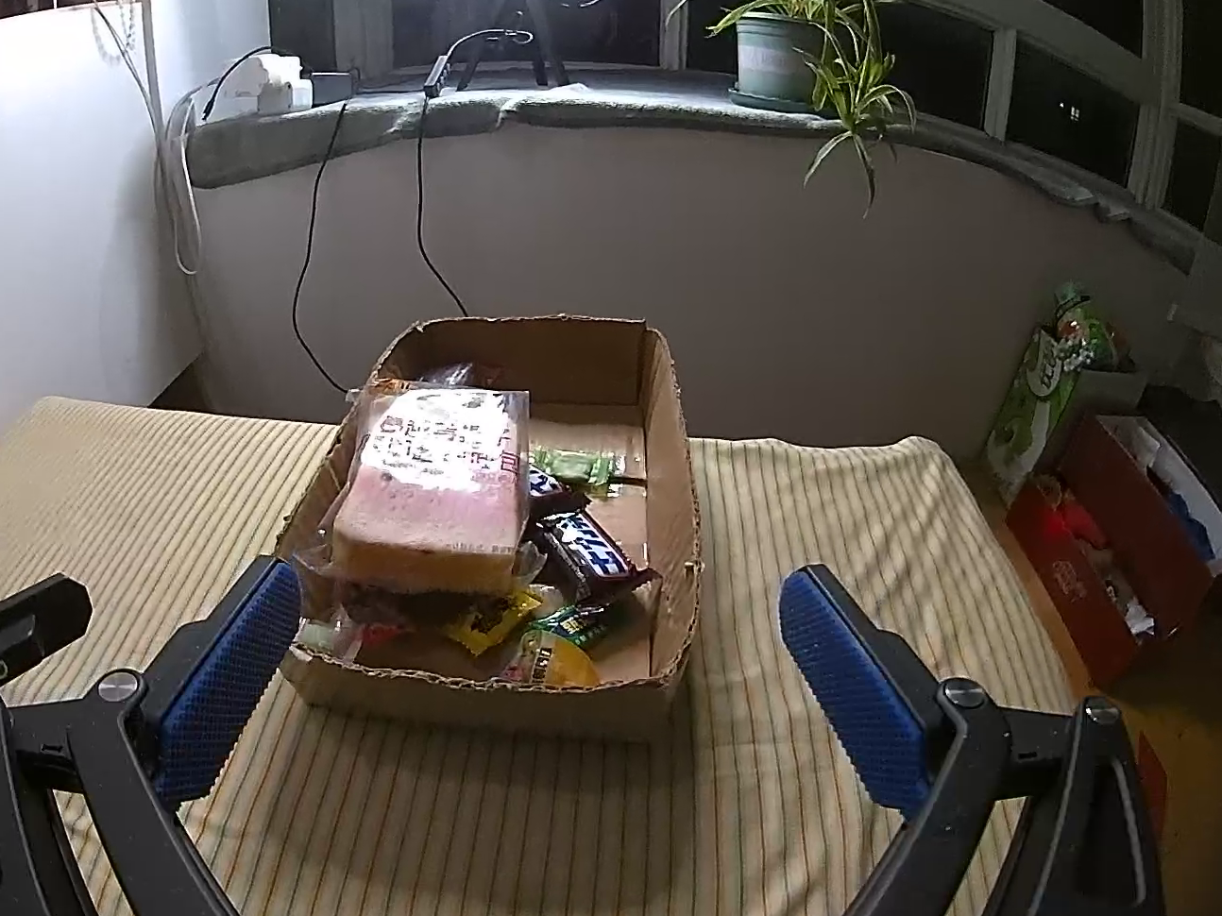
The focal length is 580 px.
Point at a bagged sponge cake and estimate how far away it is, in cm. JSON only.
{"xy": [437, 502], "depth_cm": 25.1}
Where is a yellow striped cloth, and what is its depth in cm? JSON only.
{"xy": [533, 842], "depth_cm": 17.6}
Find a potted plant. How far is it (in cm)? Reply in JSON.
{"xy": [788, 40], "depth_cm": 49.9}
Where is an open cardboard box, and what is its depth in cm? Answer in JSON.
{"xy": [678, 502], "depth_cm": 26.2}
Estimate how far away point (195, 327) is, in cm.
74.1
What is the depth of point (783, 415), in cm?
70.8
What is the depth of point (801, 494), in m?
0.329
